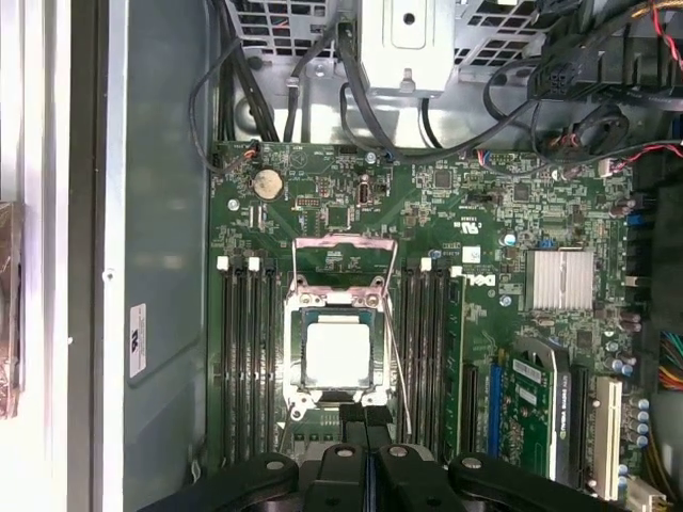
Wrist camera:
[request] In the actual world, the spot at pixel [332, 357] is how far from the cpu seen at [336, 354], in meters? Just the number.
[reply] 0.004
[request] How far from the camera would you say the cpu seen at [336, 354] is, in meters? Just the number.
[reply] 0.295
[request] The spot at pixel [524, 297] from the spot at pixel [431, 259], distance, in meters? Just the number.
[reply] 0.080
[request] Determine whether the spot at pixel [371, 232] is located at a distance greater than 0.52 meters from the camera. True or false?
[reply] False
